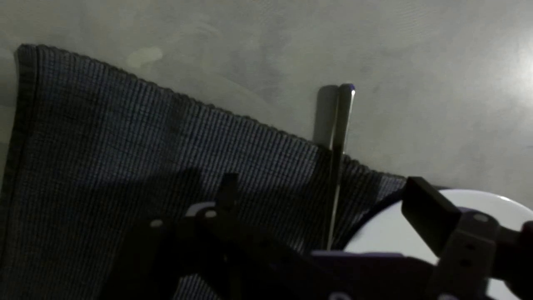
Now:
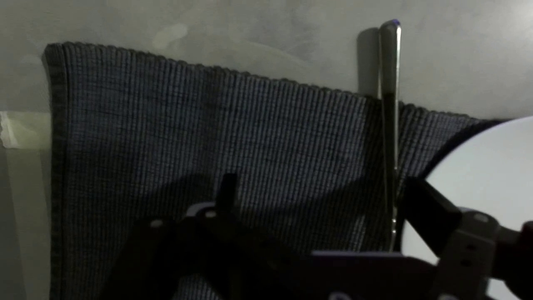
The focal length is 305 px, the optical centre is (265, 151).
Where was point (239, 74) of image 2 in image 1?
[204, 106]
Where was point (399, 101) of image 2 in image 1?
[346, 156]
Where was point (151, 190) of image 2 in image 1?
[103, 198]
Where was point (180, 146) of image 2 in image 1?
[138, 162]
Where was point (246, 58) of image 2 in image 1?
[214, 90]
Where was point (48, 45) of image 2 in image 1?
[22, 44]
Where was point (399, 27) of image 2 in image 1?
[353, 92]
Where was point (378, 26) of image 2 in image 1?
[338, 85]
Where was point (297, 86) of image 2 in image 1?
[258, 125]
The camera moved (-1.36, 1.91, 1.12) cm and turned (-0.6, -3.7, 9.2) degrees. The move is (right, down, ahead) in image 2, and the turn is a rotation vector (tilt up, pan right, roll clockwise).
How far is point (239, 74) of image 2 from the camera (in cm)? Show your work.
Same point in image 1: (204, 106)
Lens distortion: small
Corrected for the turn = (204, 106) rotated by (0.6, 3.7, -9.2) degrees = (218, 112)
Disparity in y = 112 - 74 = 38 px
Pixels from centre = 112 - 151 = -39 px
Depth = (focal length × move down - pixels from centre × move ahead) / disparity = (305 × 1.91 - (-39) × 1.12) / 38 = (582.55 - (-43.68)) / 38 = 626.23 / 38 = 16.5 cm
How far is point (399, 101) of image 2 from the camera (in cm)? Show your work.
Same point in image 1: (346, 156)
Lens distortion: small
Corrected for the turn = (346, 156) rotated by (0.6, 3.7, -9.2) degrees = (367, 138)
Disparity in y = 138 - 101 = 37 px
Pixels from centre = 138 - 151 = -13 px
Depth = (focal length × move down - pixels from centre × move ahead) / disparity = (305 × 1.91 - (-13) × 1.12) / 37 = (582.55 - (-14.56)) / 37 = 597.11 / 37 = 16.1 cm
